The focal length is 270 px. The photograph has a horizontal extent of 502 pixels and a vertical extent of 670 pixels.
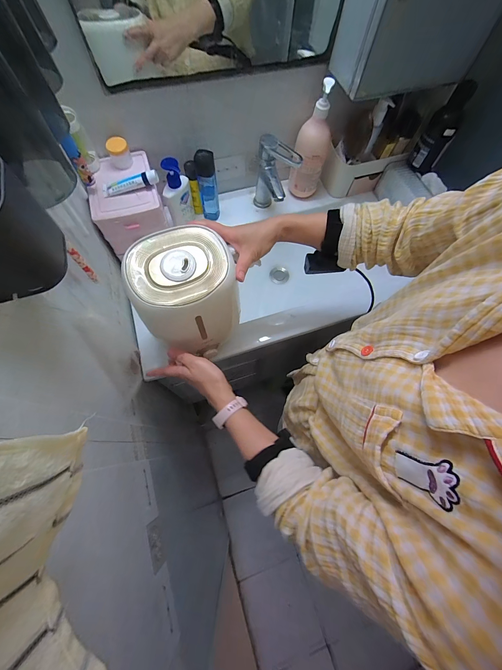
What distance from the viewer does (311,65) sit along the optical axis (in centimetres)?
53.6

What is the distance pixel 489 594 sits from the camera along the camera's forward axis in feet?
0.48

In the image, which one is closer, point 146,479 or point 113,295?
point 146,479

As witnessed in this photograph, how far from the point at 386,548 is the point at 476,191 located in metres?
0.34

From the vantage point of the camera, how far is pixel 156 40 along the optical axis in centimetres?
67.3

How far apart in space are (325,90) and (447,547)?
28.13 inches

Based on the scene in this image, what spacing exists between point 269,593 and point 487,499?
1.34m

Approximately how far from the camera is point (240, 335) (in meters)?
0.62

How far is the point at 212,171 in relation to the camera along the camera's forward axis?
2.051ft

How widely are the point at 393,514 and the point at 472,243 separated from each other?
0.875 ft

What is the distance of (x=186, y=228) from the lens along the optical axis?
40.9 centimetres

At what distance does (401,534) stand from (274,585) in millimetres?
1268

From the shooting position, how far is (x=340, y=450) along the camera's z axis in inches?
14.34

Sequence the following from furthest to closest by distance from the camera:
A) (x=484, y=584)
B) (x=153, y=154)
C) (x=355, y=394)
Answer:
1. (x=153, y=154)
2. (x=355, y=394)
3. (x=484, y=584)

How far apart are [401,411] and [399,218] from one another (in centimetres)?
27.0

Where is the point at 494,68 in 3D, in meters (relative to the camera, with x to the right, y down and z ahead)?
(0.502, -0.549, 0.558)

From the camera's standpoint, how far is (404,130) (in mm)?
665

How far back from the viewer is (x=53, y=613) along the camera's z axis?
15.3cm

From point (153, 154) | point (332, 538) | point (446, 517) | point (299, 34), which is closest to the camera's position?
point (446, 517)

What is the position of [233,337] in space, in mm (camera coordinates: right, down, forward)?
(-40, 7, 617)

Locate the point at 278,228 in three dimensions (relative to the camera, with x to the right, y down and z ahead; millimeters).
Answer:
(44, -167, 426)

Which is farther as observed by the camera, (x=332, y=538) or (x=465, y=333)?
(x=332, y=538)

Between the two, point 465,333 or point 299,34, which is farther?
point 299,34
